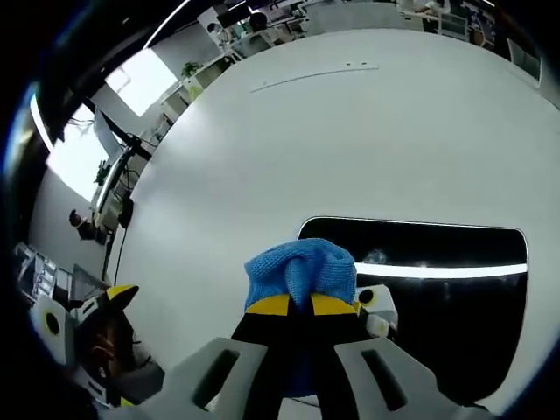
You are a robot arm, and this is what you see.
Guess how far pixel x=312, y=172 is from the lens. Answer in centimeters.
18.8
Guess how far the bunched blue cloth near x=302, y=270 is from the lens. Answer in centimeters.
10.5
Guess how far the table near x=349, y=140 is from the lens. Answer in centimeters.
18.9
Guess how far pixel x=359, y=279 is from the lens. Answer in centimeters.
12.2
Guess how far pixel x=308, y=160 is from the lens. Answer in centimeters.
19.8
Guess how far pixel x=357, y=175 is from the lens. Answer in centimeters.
16.6
